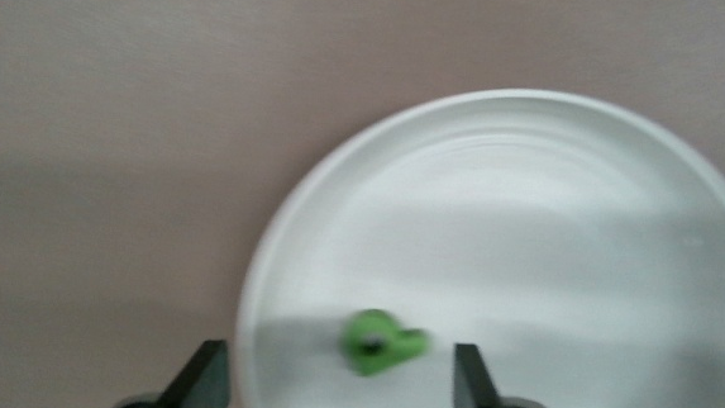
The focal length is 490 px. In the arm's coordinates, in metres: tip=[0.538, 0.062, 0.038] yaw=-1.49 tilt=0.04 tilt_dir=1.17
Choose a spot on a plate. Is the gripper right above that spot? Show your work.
Plate: pixel (540, 227)
Spot straight below the gripper: (352, 323)
Gap right in the image ≈ 0.076 m
Gap up in the image ≈ 0.038 m
Image right, in the arm's axes = (cos(yaw), sin(yaw)) = (cos(-1.49), sin(-1.49)) = (0.081, -0.997)
Image up, in the arm's axes = (-sin(yaw), cos(yaw)) = (0.997, 0.081)
Move = gap right * image right + gap up * image up = 0.076 * (0.081, -0.997) + 0.038 * (0.997, 0.081) = (0.044, -0.073) m
Goal = tip + move = (0.538, 0.062) + (0.044, -0.073) = (0.582, -0.011) m
Length of the move = sqrt(0.044^2 + (-0.073)^2) = 0.085 m
Lined up (within 0.02 m)? 0.085 >= 0.02, so no
